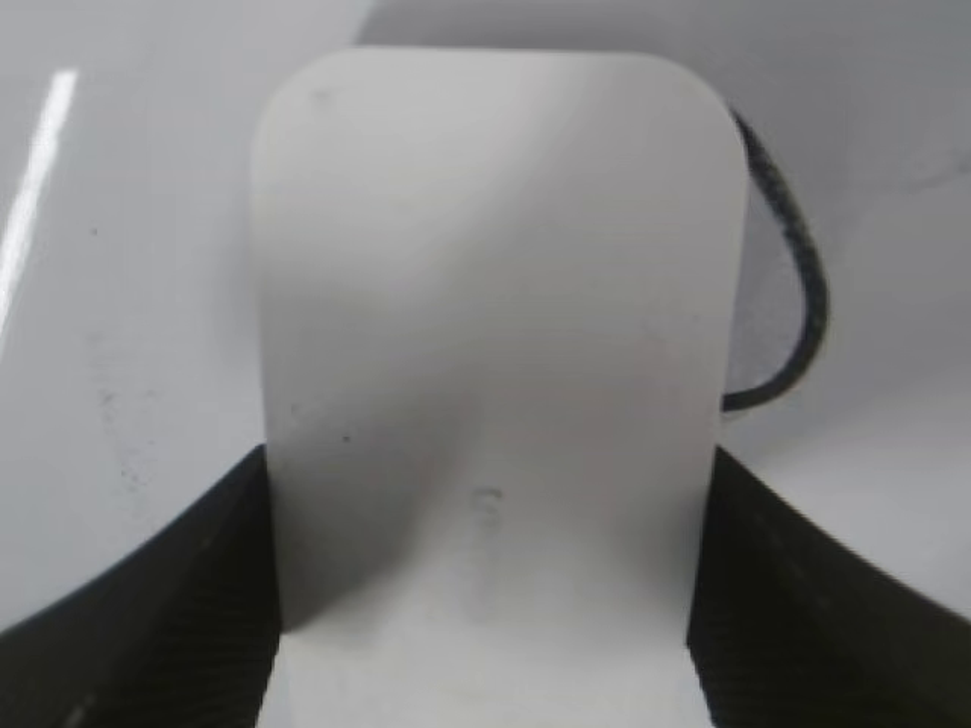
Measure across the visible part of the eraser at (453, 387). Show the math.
Physical size ≈ 6.0 cm
Edges: (264, 387), (724, 387)
Size in the image = 724 - 264 = 460 px
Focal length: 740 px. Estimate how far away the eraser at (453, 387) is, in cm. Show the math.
Depth = focal length · physical size / size in the image = 740 · 6.0 / 460 = 9.7 cm
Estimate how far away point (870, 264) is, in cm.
12.9
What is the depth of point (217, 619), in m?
0.083
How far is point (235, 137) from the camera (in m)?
0.136
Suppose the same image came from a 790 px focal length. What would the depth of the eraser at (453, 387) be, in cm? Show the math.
Depth = focal length · physical size / size in the image = 790 · 6.0 / 460 = 10.3 cm
